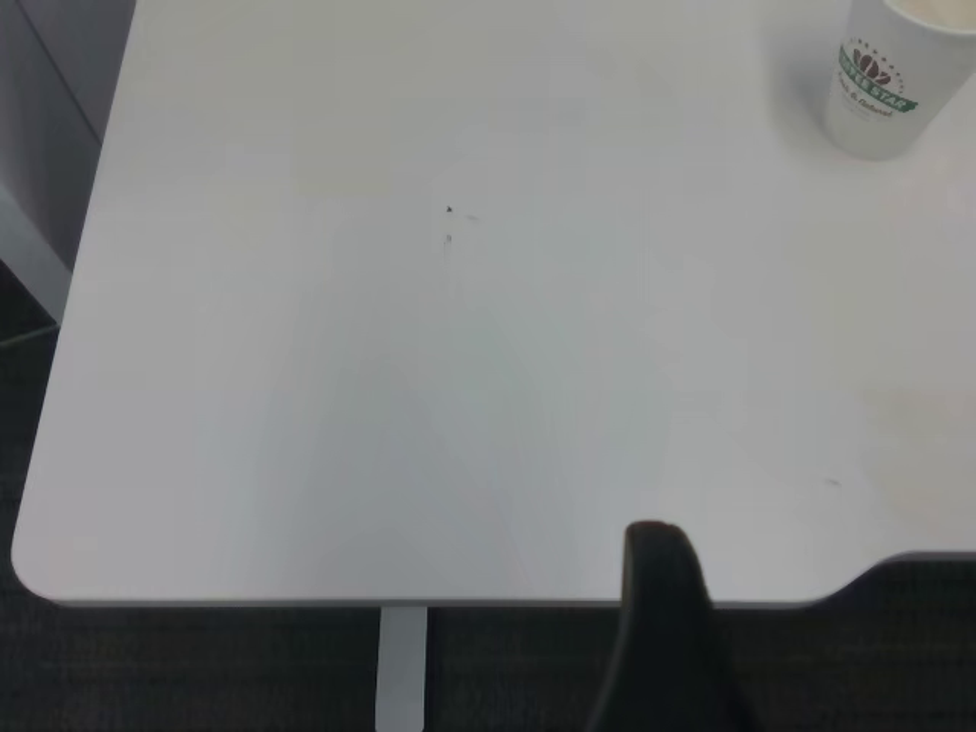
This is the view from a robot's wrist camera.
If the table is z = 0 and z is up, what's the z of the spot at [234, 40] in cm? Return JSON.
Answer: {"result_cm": 0.0}
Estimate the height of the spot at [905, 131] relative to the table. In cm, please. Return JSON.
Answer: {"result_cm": 2.4}
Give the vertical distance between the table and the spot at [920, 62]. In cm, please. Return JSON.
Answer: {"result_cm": 8.2}
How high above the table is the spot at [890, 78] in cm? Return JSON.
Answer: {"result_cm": 6.4}
